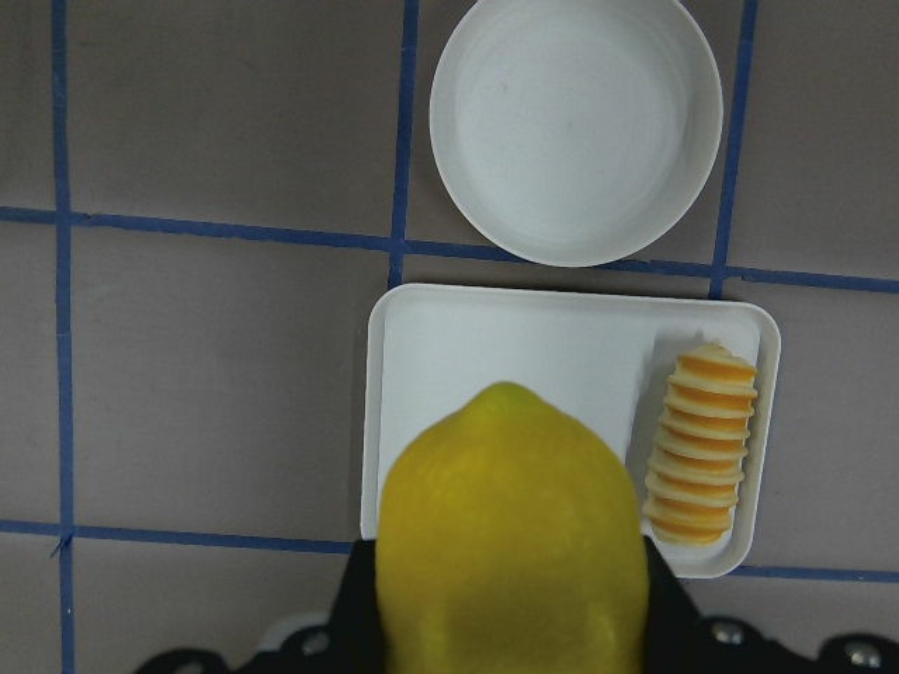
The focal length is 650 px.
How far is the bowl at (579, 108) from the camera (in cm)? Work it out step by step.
Physical span ≈ 19.6 cm
Opposite edges: (430, 133), (721, 133)
Span in the image = 721 - 430 = 291 px
Distance = focal length · physical span / span in the image = 650 · 19.6 / 291 = 43.8 cm
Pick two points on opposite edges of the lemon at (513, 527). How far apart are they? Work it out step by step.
Physical span ≈ 5.4 cm
Opposite edges: (379, 527), (638, 527)
Span in the image = 638 - 379 = 259 px
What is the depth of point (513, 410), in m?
0.141
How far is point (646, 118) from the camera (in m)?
0.458
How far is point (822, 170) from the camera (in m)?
0.472
